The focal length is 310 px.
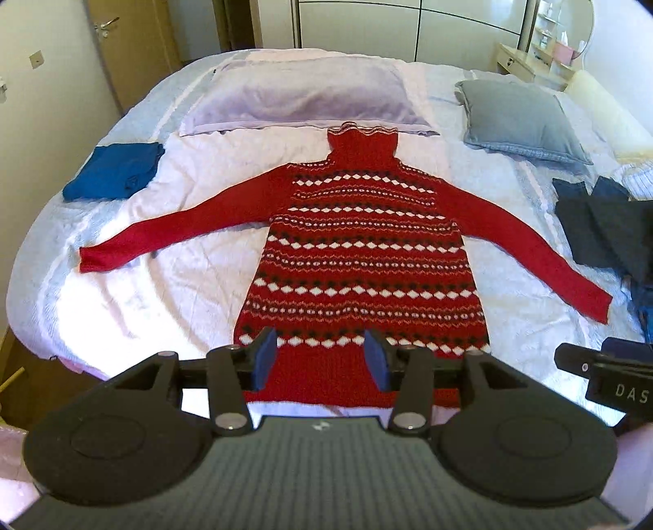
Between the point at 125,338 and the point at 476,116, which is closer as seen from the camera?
the point at 125,338

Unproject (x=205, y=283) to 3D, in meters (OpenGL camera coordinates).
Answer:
(-0.206, -0.042, -0.511)

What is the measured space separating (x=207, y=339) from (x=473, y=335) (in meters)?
0.436

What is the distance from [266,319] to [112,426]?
42.3 centimetres

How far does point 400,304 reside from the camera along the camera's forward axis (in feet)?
1.613

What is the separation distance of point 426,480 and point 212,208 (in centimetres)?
67.4

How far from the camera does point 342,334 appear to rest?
17.72 inches

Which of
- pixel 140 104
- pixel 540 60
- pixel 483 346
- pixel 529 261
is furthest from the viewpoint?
pixel 540 60

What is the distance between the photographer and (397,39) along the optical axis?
1.731 meters

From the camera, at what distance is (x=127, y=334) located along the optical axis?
0.446 metres

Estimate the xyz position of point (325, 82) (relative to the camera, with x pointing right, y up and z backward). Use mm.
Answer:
(13, 554, -832)

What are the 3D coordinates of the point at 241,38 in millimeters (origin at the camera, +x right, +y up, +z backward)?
(-923, 2571, -2747)

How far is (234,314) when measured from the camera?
0.471 m

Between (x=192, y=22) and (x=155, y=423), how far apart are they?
148.88 inches

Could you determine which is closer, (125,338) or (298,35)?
(125,338)

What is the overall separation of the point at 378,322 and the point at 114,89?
2373 millimetres

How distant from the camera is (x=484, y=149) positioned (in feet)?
2.555

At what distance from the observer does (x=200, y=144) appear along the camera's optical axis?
80.3 centimetres

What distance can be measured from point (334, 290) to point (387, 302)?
91 millimetres

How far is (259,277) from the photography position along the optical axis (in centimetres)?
51.2

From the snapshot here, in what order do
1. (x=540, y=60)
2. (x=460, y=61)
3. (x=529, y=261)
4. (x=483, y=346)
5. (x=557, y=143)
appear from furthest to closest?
(x=460, y=61) → (x=540, y=60) → (x=557, y=143) → (x=529, y=261) → (x=483, y=346)

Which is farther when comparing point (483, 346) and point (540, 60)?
point (540, 60)

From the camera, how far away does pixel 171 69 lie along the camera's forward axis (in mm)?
1947
